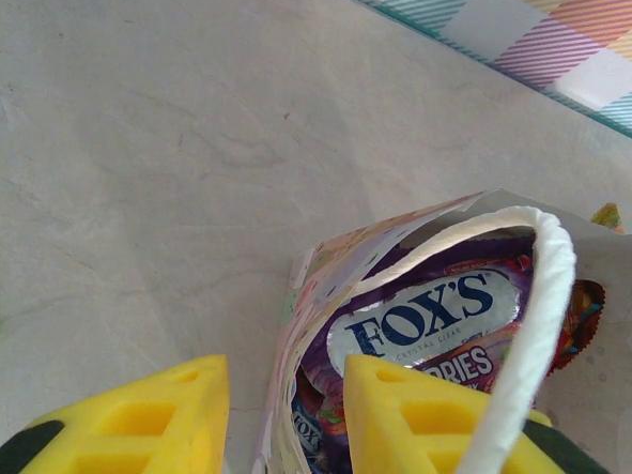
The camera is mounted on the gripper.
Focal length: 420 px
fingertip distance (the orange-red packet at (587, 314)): 223 mm
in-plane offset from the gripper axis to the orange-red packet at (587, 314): right 171 mm / down 79 mm
